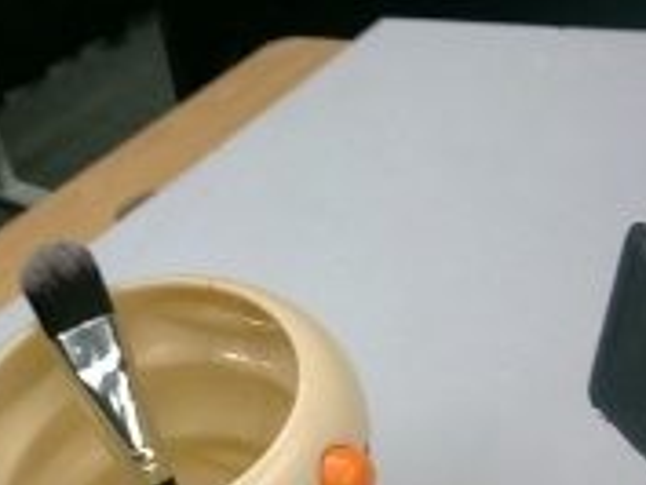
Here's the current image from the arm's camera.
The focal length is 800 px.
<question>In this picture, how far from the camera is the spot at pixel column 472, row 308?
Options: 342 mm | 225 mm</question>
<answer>342 mm</answer>
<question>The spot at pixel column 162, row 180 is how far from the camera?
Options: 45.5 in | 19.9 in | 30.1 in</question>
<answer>19.9 in</answer>
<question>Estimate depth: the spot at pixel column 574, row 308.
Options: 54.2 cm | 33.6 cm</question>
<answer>33.6 cm</answer>
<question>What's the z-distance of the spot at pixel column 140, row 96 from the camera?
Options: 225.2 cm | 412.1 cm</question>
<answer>225.2 cm</answer>
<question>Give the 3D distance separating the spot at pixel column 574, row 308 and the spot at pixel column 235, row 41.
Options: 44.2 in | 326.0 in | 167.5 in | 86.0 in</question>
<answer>44.2 in</answer>
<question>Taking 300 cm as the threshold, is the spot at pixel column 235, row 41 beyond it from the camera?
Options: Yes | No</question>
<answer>No</answer>
